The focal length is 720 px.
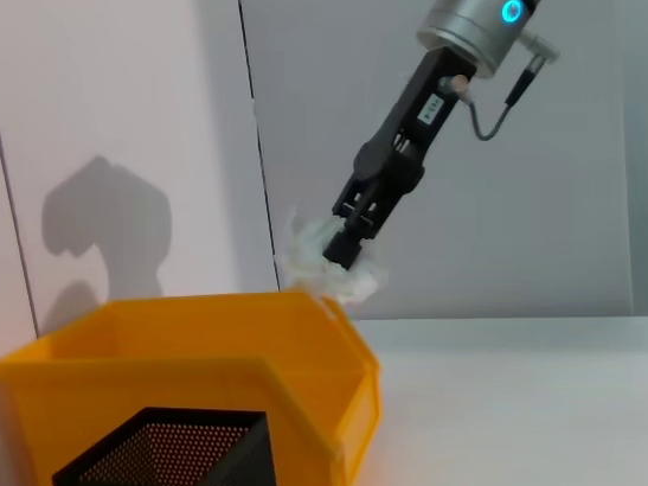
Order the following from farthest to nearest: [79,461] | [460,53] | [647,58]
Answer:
[647,58], [460,53], [79,461]

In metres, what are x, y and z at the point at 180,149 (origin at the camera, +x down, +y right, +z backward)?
(-0.092, -0.141, -0.708)

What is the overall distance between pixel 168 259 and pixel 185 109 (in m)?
0.155

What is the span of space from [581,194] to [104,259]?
1.659 feet

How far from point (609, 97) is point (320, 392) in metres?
0.464

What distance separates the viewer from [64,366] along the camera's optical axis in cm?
44.2

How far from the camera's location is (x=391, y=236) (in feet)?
2.825

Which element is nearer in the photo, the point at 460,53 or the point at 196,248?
the point at 460,53

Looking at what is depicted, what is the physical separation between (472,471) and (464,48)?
0.281 m

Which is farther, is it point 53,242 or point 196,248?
point 196,248

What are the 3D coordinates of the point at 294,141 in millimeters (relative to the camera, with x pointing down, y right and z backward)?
(-123, -36, -870)

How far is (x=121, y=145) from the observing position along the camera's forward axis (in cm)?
61.5

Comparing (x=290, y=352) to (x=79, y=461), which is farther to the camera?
(x=290, y=352)

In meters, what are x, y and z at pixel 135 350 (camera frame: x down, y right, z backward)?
(0.085, -0.149, -0.570)

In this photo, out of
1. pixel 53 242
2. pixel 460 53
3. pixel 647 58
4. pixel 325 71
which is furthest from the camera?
pixel 647 58

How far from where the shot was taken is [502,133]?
800 millimetres

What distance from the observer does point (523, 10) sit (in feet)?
1.498

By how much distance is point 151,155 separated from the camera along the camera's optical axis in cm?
65.9

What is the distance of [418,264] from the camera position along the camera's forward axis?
859 millimetres

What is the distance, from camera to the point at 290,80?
2.800 feet

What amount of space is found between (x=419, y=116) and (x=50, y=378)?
0.284m

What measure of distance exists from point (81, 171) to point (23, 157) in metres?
0.062

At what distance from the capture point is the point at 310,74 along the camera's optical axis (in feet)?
2.772
